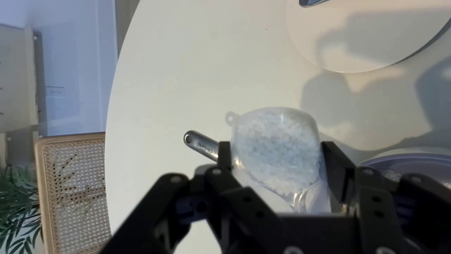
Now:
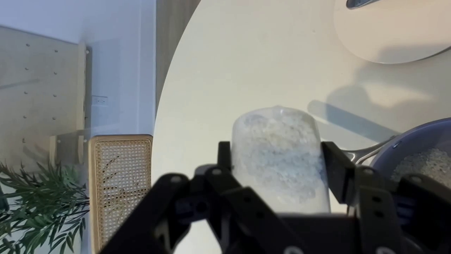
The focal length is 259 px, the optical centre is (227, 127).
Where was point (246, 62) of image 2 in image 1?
[197, 61]
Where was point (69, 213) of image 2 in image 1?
[26, 216]
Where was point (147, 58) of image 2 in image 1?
[106, 44]
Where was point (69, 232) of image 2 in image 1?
[28, 236]
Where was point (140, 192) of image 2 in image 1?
[99, 194]
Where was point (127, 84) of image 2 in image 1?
[86, 73]
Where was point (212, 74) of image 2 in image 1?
[162, 72]
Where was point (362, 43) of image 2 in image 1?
[316, 48]
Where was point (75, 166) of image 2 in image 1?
[29, 166]
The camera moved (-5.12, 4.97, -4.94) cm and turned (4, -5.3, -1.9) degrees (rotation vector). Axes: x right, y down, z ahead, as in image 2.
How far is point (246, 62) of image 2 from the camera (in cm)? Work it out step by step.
In image 1: (197, 61)
Lens distortion: small
Without the rotation = (197, 61) rotated by (-4, 5.3, 1.9) degrees = (223, 80)
Parallax in x = 223 - 246 = -23 px
Pixels from centre = 223 - 227 = -4 px
Depth = (focal length * move right - pixels from centre * move ahead) / parallax = (259 * (-5.12) - (-4) * (-4.94)) / (-23) = (-1326.08 - 19.76) / (-23) = -1345.84 / (-23) = 58.5 cm
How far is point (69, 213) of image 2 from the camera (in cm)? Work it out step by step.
In image 1: (26, 216)
Lens distortion: small
Without the rotation = (26, 216) rotated by (-4, 5.3, 1.9) degrees = (55, 224)
Parallax in x = 55 - 69 = -14 px
Pixels from centre = 55 - 227 = -172 px
Depth = (focal length * move right - pixels from centre * move ahead) / parallax = (259 * (-5.12) - (-172) * (-4.94)) / (-14) = (-1326.08 - 849.68) / (-14) = -2175.76 / (-14) = 155.4 cm
